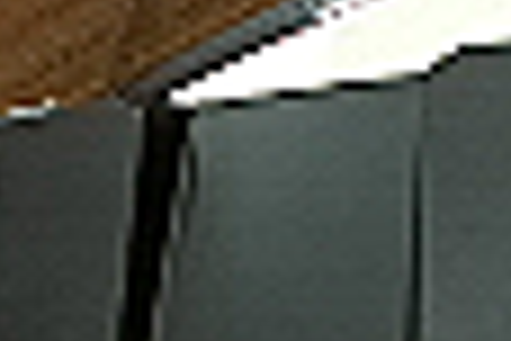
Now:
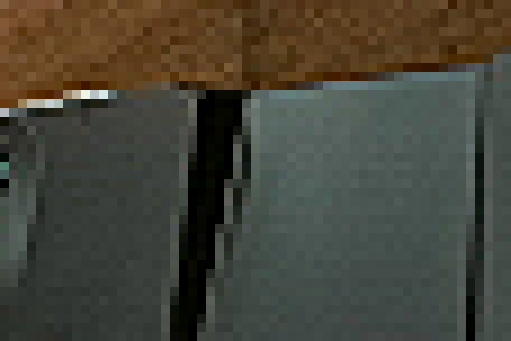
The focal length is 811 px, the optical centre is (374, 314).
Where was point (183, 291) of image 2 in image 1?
[130, 304]
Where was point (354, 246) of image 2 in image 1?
[298, 256]
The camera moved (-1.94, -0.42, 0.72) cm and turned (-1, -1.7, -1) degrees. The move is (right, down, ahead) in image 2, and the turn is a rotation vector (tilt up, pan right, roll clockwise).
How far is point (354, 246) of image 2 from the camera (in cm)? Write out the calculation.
In image 1: (298, 256)
Lens distortion: small
Corrected for the turn = (298, 256) rotated by (1, 1.7, 1) degrees = (323, 241)
Parallax in x = 323 - 354 = -31 px
Pixels from centre = 323 - 374 = -51 px
Depth = (focal length × move right - pixels from centre × move ahead) / parallax = (811 × (-1.94) - (-51) × 0.72) / (-31) = (-1573.34 - (-36.72)) / (-31) = -1536.62 / (-31) = 49.6 cm
